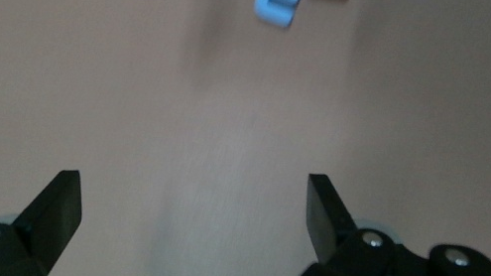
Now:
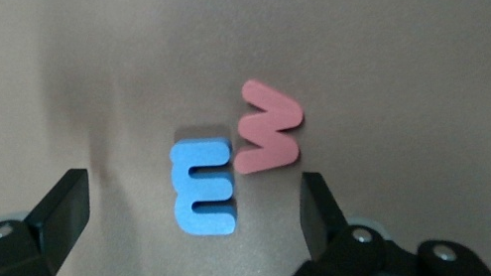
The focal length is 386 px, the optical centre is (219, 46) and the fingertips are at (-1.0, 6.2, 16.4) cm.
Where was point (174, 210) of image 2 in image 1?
out of view
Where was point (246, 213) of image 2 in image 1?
[300, 19]
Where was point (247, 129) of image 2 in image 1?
out of view
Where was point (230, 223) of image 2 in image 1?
[287, 20]
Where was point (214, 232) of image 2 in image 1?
[274, 21]
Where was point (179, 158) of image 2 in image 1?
out of view
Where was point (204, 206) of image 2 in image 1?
[276, 3]
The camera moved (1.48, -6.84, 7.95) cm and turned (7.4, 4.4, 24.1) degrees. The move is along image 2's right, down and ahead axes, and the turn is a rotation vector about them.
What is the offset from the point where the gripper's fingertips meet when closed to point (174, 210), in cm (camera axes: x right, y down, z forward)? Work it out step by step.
In image 1: out of view, so can't triangulate
Estimated depth: about 15.3 cm
Right of the camera = (x - centre x) * depth / focal length = (174 - 219) * 15.3 / 386 = -1.8 cm
Down from the camera = (y - centre y) * depth / focal length = (210 - 46) * 15.3 / 386 = 6.5 cm
Offset = (right, down, depth) - fingertips = (-1.8, 6.5, 15.3) - (-1.0, 6.2, 16.4) = (-0.8, 0.3, -1.1) cm
Would the fingertips close on that exact spot? yes
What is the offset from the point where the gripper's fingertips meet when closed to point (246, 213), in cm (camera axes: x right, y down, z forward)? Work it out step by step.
In image 1: (300, 19)
Lens distortion: small
With the camera's turn undone = (300, 19) rotated by (-7.4, -4.4, -24.1) degrees = (262, 43)
Shift in y = 43 - 213 = -170 px
Pixels from centre = 43 - 46 = -3 px
Depth = (focal length * move down - pixels from centre * move ahead) / shift = (386 * (-6.84) - (-3) * 7.95) / (-170) = (-2640.24 - (-23.85)) / (-170) = -2616.39 / (-170) = 15.4 cm
Right of the camera = (x - centre x) * depth / focal length = (246 - 219) * 15.4 / 386 = 1.1 cm
Down from the camera = (y - centre y) * depth / focal length = (213 - 46) * 15.4 / 386 = 6.7 cm
Offset = (right, down, depth) - fingertips = (1.1, 6.7, 15.4) - (-1.0, 6.2, 16.4) = (2.1, 0.5, -1.0) cm
Would the fingertips close on that exact spot? maybe
